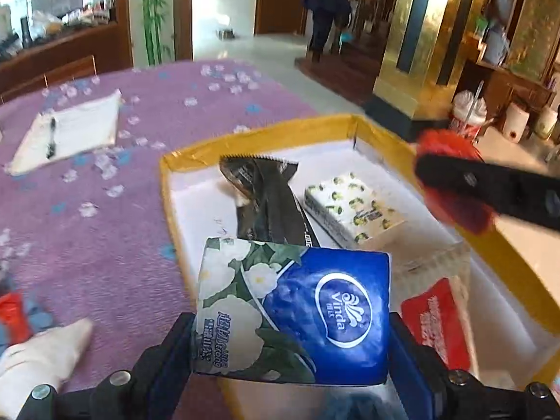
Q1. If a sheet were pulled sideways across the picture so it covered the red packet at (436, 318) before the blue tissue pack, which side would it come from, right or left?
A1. Right.

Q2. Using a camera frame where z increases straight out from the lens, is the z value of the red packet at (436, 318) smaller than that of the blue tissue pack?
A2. No.

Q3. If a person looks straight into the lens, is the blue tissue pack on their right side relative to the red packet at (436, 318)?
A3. Yes.

